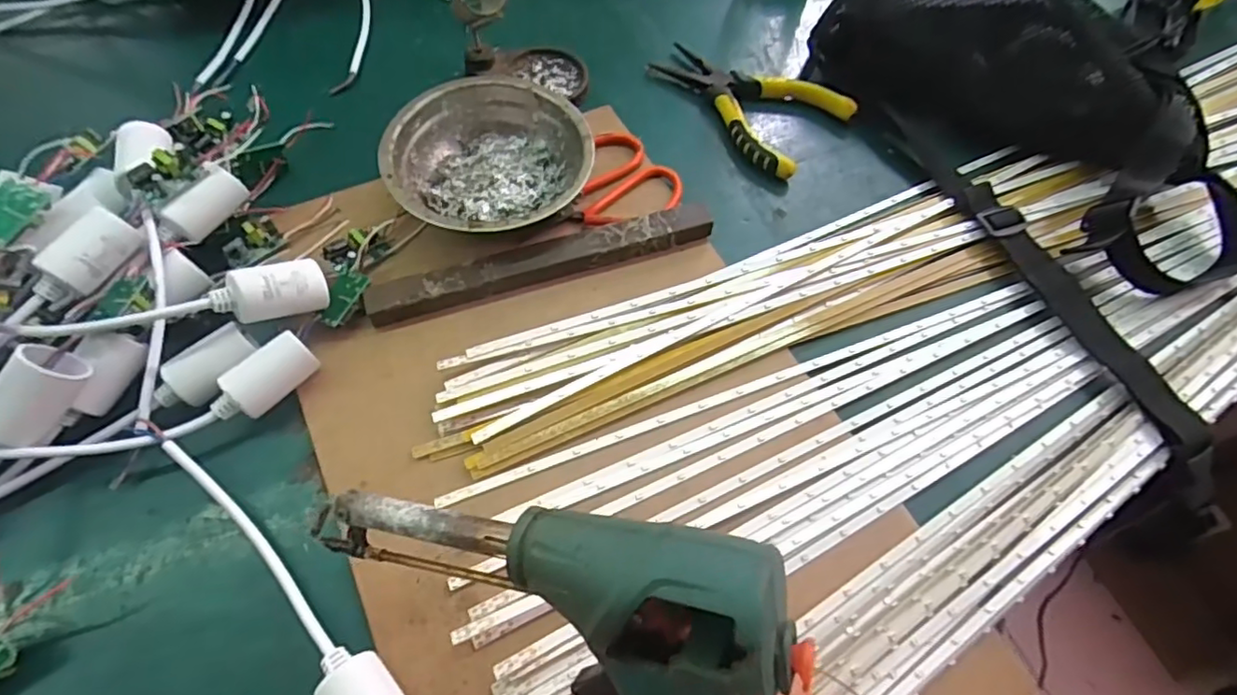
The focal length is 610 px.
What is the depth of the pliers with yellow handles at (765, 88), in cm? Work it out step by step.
Endpoints: (654, 64), (786, 181)
Actual span ≈ 13.3 cm
Apparent span = sqrt((786 - 654)^2 + (181 - 64)^2) = 176 px
Distance = focal length * actual span / apparent span = 610 * 13.3 / 176 = 46.1 cm
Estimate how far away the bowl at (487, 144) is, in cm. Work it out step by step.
Endpoints: (376, 154), (595, 153)
Actual span ≈ 14.1 cm
Apparent span = sqrt((595 - 376)^2 + (154 - 153)^2) = 219 px
Distance = focal length * actual span / apparent span = 610 * 14.1 / 219 = 39.3 cm
